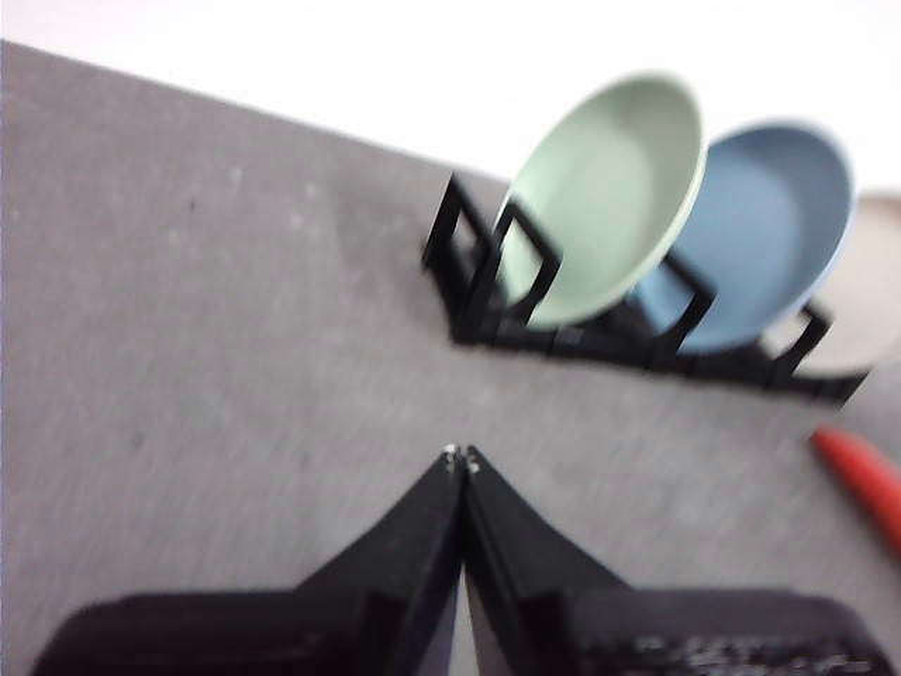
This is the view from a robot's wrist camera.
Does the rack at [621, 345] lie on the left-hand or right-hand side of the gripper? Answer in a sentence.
With the gripper as reference, the rack at [621, 345] sits to the right.
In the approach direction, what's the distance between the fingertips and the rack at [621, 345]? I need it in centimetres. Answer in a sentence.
The forward distance from the fingertips along the approach axis to the rack at [621, 345] is 35.3 cm.
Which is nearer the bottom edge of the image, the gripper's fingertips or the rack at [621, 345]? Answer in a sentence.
The gripper's fingertips are closer to the bottom edge than the rack at [621, 345].
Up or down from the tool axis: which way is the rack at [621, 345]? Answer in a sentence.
For pointing at the rack at [621, 345], the required vertical shift in the gripper's frame is down.
